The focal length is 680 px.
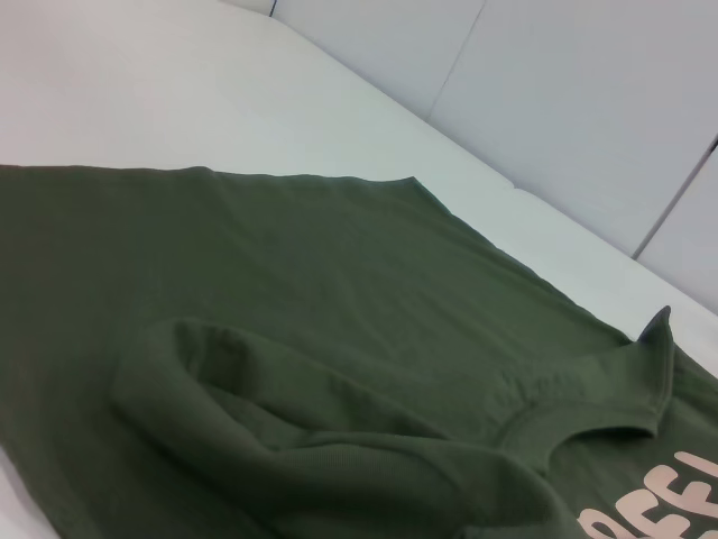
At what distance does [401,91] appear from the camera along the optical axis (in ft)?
3.597

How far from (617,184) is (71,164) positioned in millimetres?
694

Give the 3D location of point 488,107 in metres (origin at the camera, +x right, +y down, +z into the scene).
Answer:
(0.201, -0.244, 1.004)

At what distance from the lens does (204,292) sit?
39.6cm

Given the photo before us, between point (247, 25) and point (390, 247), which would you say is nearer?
point (390, 247)

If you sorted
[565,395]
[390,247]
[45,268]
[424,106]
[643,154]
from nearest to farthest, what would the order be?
[45,268], [565,395], [390,247], [643,154], [424,106]

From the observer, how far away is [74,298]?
34.1cm

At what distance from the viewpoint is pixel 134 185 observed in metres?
0.467

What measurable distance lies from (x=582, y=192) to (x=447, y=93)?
261mm

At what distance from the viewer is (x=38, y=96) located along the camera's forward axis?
524 millimetres

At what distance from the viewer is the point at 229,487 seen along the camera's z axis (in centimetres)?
27.8

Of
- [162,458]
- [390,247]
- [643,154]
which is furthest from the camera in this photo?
[643,154]

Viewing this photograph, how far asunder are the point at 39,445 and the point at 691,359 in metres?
0.561

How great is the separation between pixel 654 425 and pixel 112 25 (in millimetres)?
669

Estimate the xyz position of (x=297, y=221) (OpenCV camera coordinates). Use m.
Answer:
(-0.041, -0.041, 0.531)

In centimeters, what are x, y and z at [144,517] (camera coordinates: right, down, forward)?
(-7.7, 9.1, 25.8)

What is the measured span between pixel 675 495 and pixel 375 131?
576 millimetres

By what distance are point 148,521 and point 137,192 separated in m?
0.260

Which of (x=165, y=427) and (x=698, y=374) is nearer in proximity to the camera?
(x=165, y=427)

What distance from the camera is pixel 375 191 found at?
2.197 ft

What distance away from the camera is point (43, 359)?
29.8cm

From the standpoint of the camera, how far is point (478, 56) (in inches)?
39.55

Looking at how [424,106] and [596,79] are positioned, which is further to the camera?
[424,106]
